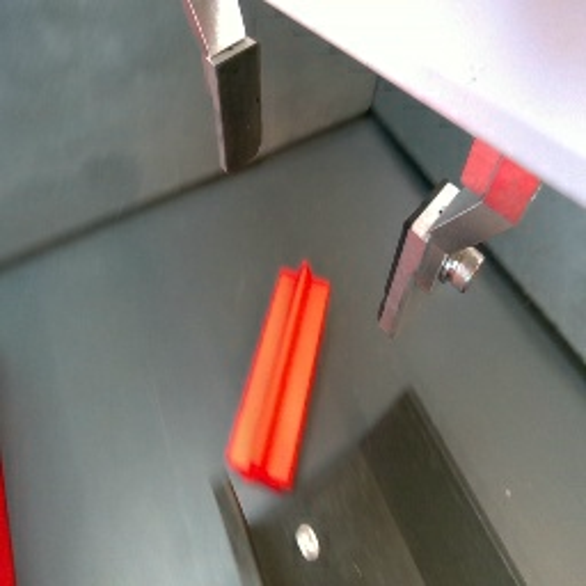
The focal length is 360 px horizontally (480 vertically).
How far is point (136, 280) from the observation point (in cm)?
27.0

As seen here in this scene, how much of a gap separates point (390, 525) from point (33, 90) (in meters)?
0.325

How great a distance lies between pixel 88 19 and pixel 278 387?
252 mm

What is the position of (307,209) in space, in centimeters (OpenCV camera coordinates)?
(1.8, -5.4, 30.1)

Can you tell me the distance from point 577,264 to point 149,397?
285mm

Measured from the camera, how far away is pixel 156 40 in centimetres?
28.2

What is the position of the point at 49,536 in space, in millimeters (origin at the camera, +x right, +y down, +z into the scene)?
(-129, 99, 193)

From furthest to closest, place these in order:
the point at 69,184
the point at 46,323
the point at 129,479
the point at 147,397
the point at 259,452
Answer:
the point at 69,184, the point at 46,323, the point at 147,397, the point at 129,479, the point at 259,452

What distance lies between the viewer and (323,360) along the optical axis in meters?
0.239

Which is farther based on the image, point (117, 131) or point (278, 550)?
point (117, 131)

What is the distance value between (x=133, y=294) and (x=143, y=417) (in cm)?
7.5

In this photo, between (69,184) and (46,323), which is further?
(69,184)

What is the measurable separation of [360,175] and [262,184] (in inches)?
3.45

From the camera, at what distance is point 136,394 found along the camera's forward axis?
0.752 feet

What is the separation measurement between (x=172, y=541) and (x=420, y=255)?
172 millimetres

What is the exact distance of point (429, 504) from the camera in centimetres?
17.7

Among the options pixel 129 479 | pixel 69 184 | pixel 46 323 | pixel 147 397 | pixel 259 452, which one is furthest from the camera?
pixel 69 184

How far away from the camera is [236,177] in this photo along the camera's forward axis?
0.319 m

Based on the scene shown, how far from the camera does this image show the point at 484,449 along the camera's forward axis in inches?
8.31

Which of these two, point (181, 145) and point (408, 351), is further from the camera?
point (181, 145)

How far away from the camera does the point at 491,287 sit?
0.264 meters

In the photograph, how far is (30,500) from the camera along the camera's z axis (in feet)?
0.662

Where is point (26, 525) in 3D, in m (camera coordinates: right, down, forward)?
(-0.143, 0.095, 0.196)
